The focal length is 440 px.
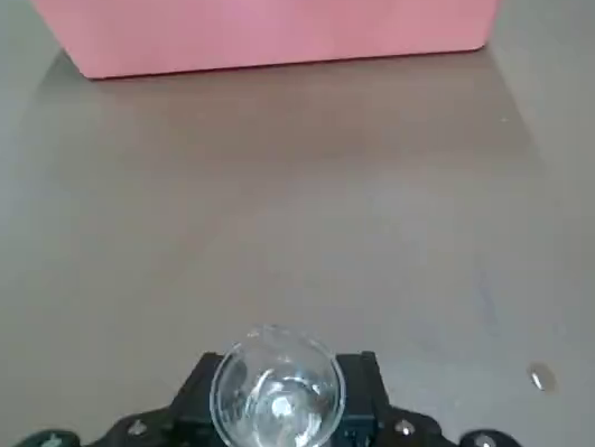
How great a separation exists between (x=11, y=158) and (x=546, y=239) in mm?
318

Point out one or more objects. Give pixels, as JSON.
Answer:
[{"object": "small beaker", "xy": [277, 401]}]

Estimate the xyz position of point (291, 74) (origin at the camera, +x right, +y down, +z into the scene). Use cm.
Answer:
(-0.4, -10.6, 31.1)

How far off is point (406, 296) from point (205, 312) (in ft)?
0.297

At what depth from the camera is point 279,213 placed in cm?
23.0

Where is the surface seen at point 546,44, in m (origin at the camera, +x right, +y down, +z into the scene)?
(0.176, -0.127, 0.301)

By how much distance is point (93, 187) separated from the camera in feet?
0.852

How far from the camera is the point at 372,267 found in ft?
0.663

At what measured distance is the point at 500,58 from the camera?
0.297 meters

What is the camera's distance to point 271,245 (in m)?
0.217

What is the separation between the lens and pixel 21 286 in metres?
0.219

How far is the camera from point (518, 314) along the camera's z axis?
0.585ft

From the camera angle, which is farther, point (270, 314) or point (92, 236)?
point (92, 236)

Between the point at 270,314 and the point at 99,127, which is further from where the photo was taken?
the point at 99,127

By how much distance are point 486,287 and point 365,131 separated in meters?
0.121

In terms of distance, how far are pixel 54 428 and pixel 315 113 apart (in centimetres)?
21.6

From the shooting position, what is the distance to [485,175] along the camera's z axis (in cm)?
23.0

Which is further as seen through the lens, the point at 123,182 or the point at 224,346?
the point at 123,182
